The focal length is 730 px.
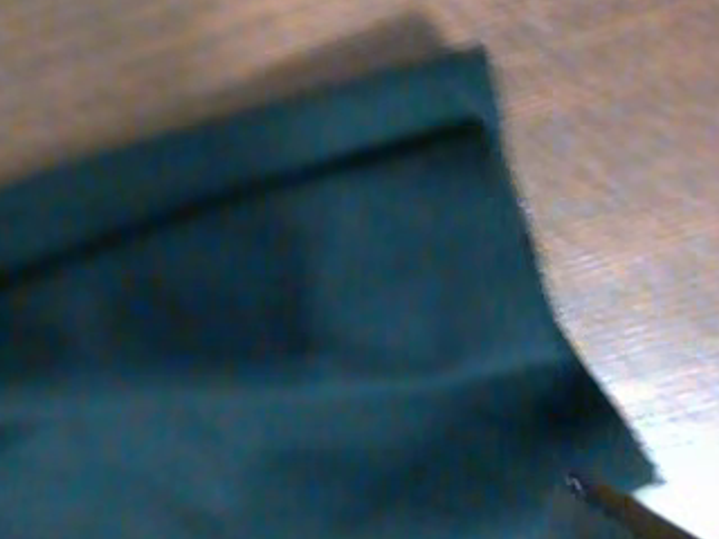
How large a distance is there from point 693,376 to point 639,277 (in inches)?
1.07

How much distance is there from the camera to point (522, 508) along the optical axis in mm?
187

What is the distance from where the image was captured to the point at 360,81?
7.19 inches

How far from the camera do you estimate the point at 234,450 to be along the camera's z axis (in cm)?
18.6

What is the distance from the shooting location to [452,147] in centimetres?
18.4

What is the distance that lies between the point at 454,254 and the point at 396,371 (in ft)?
0.107

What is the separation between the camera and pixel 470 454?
18.9cm

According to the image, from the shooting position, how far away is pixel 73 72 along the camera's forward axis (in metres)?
0.183

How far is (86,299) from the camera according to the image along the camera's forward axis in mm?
185

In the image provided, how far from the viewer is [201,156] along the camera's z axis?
183 millimetres

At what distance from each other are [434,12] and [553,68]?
1.28 inches

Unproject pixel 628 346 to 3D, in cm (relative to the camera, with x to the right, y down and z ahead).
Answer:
(6.5, 1.9, 18.9)

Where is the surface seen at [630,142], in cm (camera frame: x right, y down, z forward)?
(6.5, -3.1, 18.7)

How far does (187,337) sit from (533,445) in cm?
9.0

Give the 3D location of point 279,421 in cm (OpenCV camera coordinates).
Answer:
(-2.1, 3.8, 18.5)

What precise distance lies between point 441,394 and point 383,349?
1.8cm

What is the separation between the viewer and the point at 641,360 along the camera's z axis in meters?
0.190

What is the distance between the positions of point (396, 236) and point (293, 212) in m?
0.027
